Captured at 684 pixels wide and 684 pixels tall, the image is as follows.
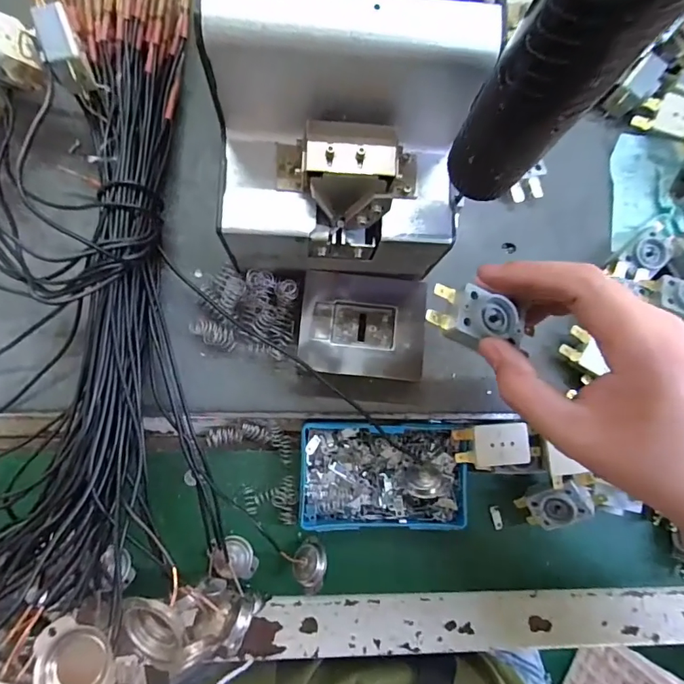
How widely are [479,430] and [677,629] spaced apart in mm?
220

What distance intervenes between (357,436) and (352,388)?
3.7 cm

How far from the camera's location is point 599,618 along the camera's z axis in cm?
33.5

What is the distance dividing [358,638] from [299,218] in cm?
28.6

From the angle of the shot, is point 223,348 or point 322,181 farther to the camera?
point 223,348

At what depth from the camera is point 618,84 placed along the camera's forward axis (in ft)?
1.104

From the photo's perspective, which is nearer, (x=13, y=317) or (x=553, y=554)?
(x=13, y=317)

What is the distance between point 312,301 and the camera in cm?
29.3

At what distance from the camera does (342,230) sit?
0.818 feet

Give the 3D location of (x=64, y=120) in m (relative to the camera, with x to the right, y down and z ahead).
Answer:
(-0.196, -0.157, 0.324)

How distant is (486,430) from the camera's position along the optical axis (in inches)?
12.23

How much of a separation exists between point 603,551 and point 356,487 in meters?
0.188

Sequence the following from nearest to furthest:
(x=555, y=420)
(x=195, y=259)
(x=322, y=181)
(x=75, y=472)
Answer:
1. (x=555, y=420)
2. (x=322, y=181)
3. (x=75, y=472)
4. (x=195, y=259)

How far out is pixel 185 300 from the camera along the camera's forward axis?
0.310 m

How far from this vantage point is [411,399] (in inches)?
12.48

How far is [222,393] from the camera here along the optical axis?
0.304m

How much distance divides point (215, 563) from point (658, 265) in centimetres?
36.9

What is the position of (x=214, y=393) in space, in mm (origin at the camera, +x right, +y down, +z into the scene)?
(-84, 34, 303)

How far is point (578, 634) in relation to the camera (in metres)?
0.332

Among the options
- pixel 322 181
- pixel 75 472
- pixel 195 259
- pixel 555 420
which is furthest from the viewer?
pixel 195 259

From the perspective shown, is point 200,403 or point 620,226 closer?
point 200,403

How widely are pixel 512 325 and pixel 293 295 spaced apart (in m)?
0.137

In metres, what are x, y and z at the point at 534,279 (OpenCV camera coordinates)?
(0.081, -0.026, 0.192)
